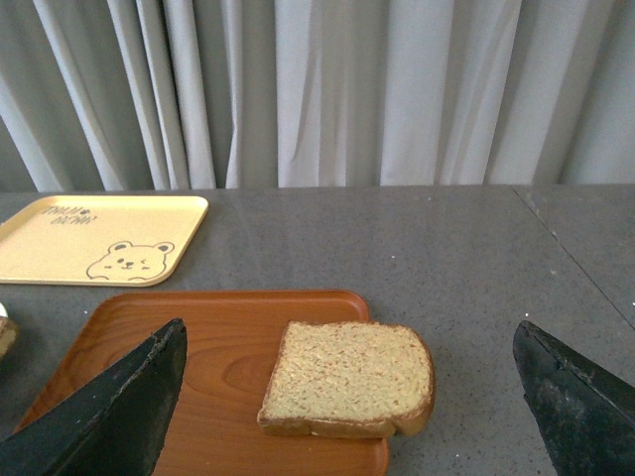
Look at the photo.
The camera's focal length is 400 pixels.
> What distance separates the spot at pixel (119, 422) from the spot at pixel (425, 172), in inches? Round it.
The distance is about 26 inches.
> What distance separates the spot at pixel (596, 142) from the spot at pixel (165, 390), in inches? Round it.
The distance is about 31 inches.
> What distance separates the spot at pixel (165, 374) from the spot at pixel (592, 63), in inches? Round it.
The distance is about 30 inches.
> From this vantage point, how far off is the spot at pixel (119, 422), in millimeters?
The camera is 71 millimeters from the spot at pixel (119, 422).
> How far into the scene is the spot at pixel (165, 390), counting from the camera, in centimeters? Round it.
I'd estimate 9 centimeters.
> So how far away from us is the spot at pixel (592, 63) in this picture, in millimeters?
603 millimeters or so.
